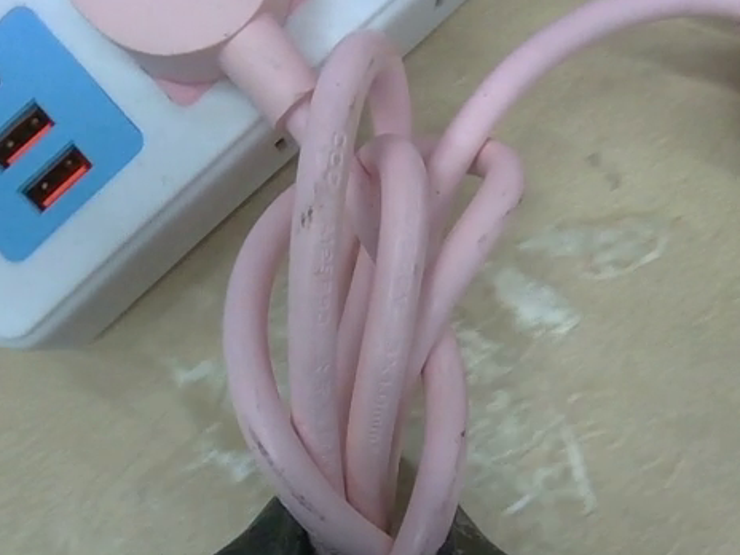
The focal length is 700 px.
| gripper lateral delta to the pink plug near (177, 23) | 31 millimetres to the left |
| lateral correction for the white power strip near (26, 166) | left |
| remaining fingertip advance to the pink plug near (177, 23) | 38 millimetres |
